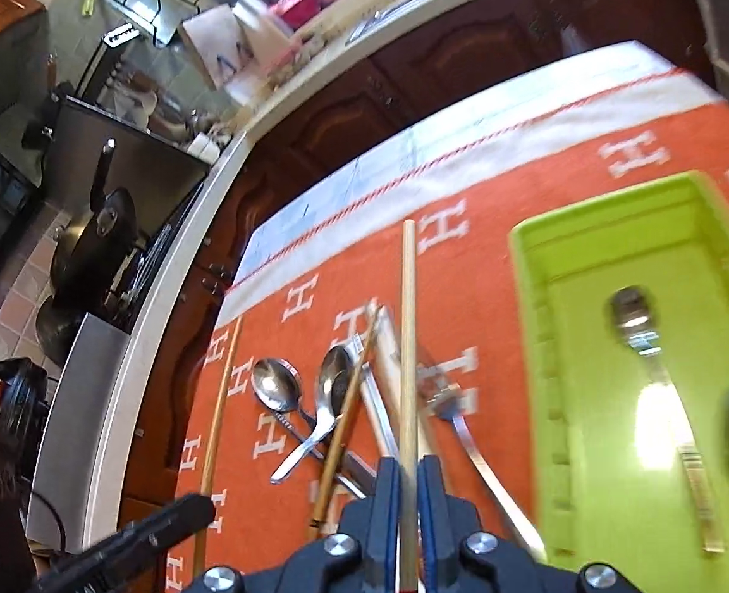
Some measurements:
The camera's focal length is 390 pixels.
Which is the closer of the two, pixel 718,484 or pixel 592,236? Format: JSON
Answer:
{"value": "pixel 718,484"}
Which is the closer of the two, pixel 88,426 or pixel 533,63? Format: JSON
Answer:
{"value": "pixel 88,426"}
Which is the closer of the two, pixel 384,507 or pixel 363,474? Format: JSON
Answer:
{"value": "pixel 384,507"}
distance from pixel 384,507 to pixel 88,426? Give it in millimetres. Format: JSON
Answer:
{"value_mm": 560}
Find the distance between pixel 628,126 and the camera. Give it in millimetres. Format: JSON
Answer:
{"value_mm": 250}
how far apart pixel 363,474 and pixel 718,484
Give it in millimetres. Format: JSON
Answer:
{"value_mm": 211}
